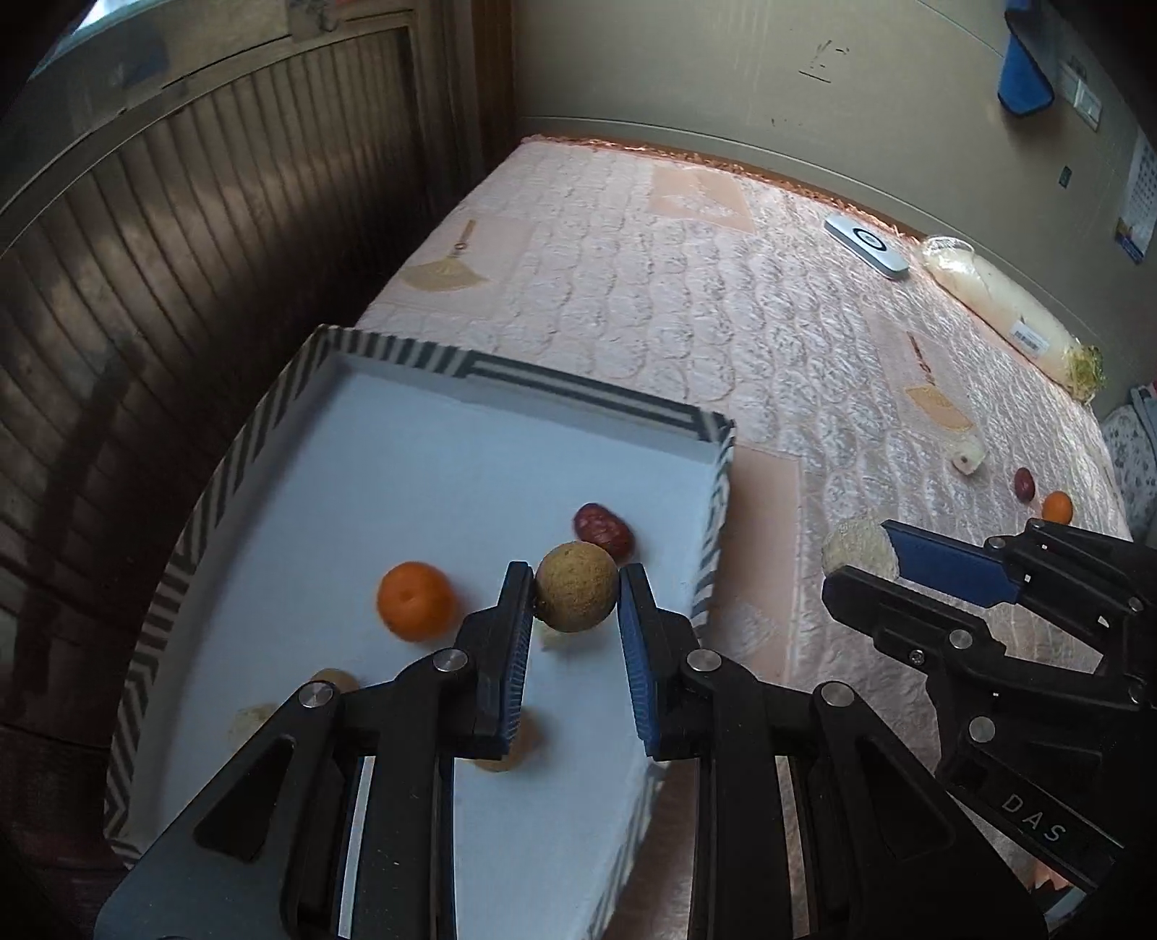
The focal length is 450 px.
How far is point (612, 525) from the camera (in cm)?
18.1
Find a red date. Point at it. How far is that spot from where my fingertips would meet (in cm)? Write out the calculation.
Where the fingertips would meet: at (571, 588), depth ≈ 13.1 cm
Red date: at (604, 526), depth ≈ 18.1 cm
Forward = object depth − fingertip depth = 18.1 − 13.1 = 5.0 cm
Right of the fingertips ≈ 1.4 cm
Down from the fingertips ≈ -1.3 cm
Distance = √(forward² + right² + down²) = √(5.0² + 1.4² + (-1.3)²) = 5.4 cm
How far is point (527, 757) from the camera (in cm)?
14.8
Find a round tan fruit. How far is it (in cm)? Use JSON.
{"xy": [575, 586], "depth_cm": 11.0}
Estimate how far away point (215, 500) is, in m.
0.165
